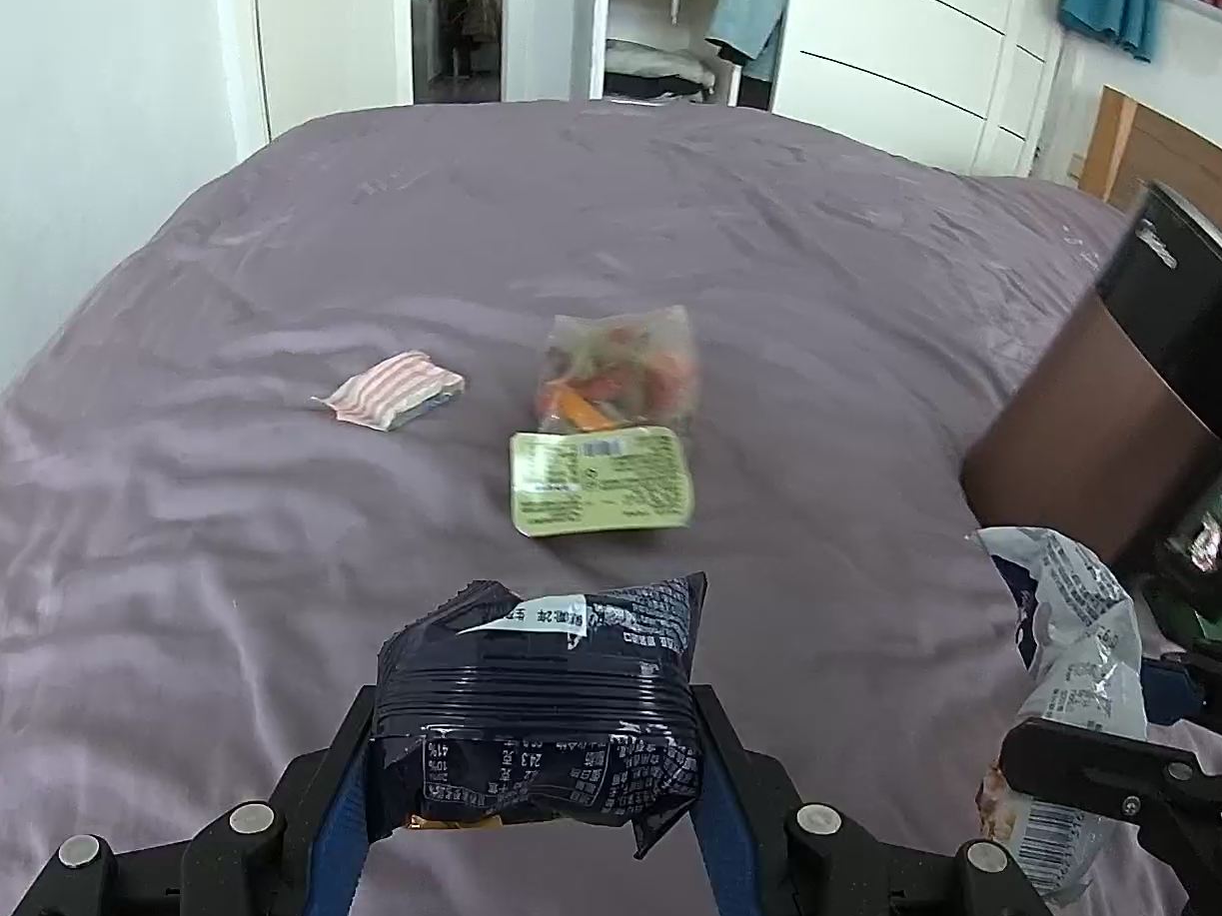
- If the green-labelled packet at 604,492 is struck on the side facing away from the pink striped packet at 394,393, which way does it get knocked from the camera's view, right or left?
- left
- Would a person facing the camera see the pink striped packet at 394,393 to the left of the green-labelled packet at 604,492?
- no
